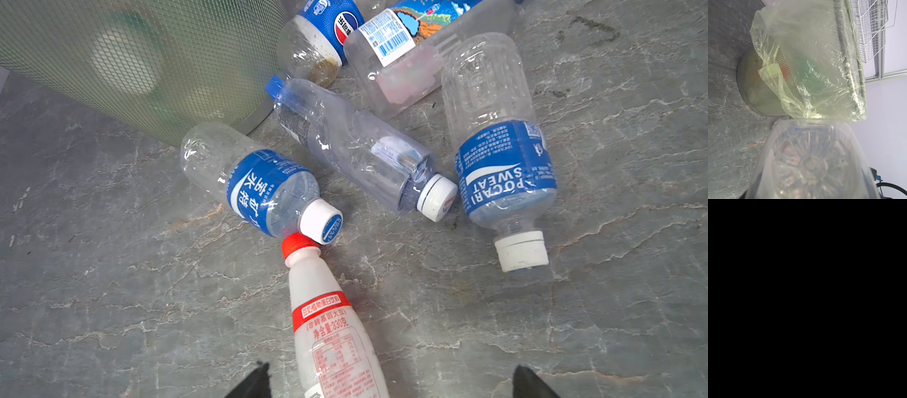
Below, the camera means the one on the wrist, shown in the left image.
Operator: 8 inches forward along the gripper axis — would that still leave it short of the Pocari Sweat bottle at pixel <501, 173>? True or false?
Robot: False.
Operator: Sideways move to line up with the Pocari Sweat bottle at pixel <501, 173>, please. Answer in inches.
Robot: right by 2.9
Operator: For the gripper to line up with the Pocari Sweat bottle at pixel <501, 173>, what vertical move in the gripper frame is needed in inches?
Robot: up by 1.3
